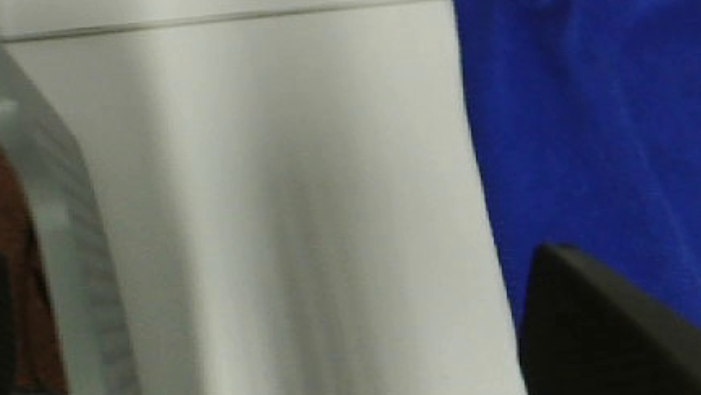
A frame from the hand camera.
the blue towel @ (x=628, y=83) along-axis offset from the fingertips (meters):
0.283
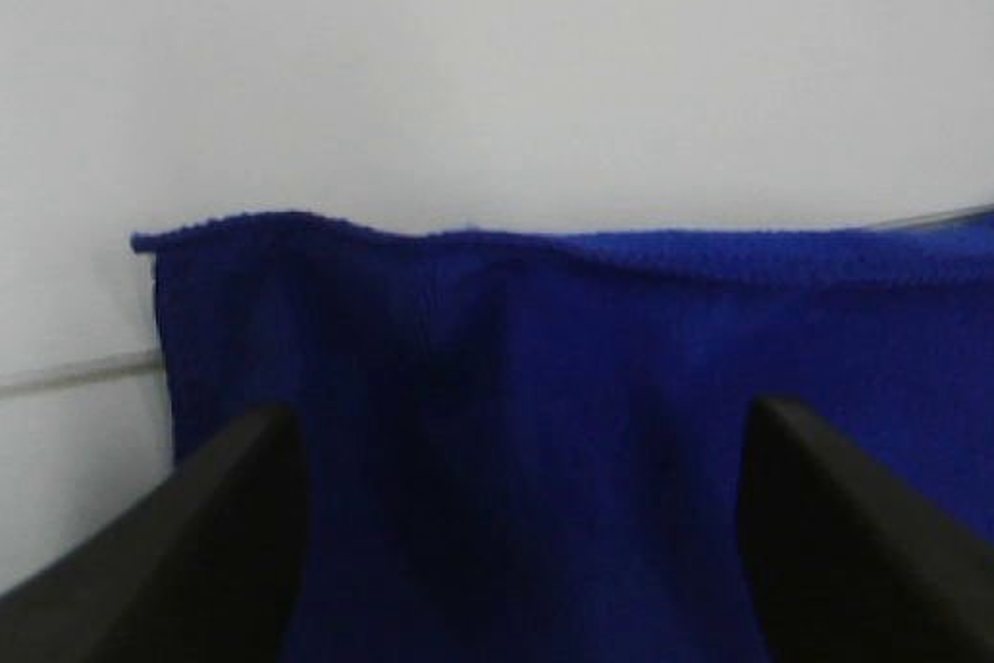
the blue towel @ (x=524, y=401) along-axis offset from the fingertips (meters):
0.047
